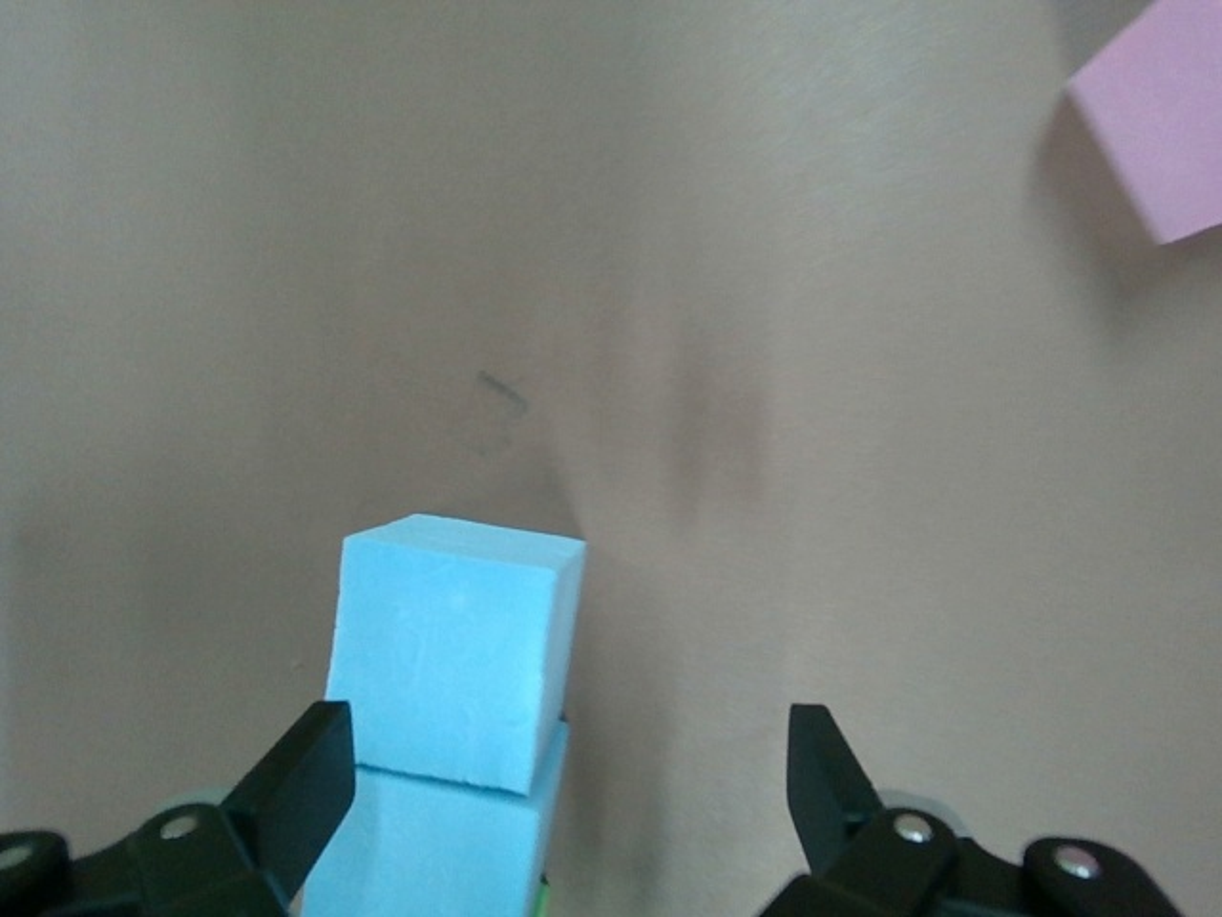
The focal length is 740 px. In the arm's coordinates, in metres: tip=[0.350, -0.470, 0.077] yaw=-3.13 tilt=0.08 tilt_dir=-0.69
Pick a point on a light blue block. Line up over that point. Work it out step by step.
Light blue block: at (455, 612)
Where the gripper would land: (602, 642)
Gap right in the image ≈ -0.033 m
Gap up in the image ≈ 0.023 m
Image right, in the arm's axes = (cos(yaw), sin(yaw)) = (cos(-3.13), sin(-3.13)) = (-1.000, -0.012)
Image up, in the arm's axes = (-sin(yaw), cos(yaw)) = (0.012, -1.000)
Move = gap right × image right + gap up × image up = -0.033 × (-1.000, -0.012) + 0.023 × (0.012, -1.000) = (0.033, -0.023) m
Target = tip + move = (0.350, -0.470) + (0.033, -0.023) = (0.383, -0.493) m
Distance to move = √(0.033² + (-0.023)²) = 0.040 m
Lined up before the move (within 0.02 m)? 0.040 ≥ 0.02, so no
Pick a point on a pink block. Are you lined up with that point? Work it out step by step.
Pink block: at (1148, 96)
Where the gripper would land: (602, 642)
Gap right in the image ≈ 0.160 m
Gap up in the image ≈ 0.161 m
Image right, in the arm's axes = (cos(yaw), sin(yaw)) = (cos(-3.13), sin(-3.13)) = (-1.000, -0.012)
Image up, in the arm's axes = (-sin(yaw), cos(yaw)) = (0.012, -1.000)
Move = gap right × image right + gap up × image up = 0.160 × (-1.000, -0.012) + 0.161 × (0.012, -1.000) = (-0.158, -0.163) m
Target = tip + move = (0.350, -0.470) + (-0.158, -0.163) = (0.192, -0.633) m
Distance to move = √((-0.158)² + (-0.163)²) = 0.227 m
Lined up (within 0.02 m)? 0.227 ≥ 0.02, so no
